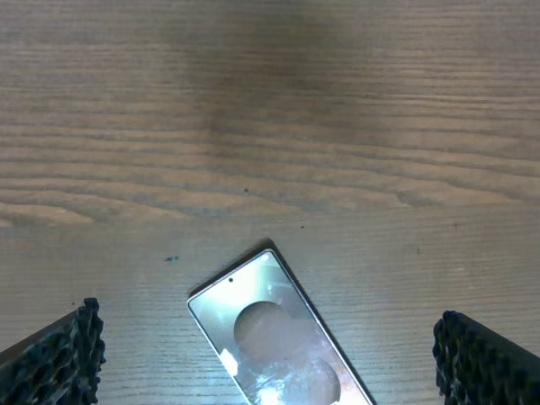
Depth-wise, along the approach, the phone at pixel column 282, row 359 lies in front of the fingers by 13 centimeters.
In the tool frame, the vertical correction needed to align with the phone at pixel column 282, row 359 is 16 centimeters down.
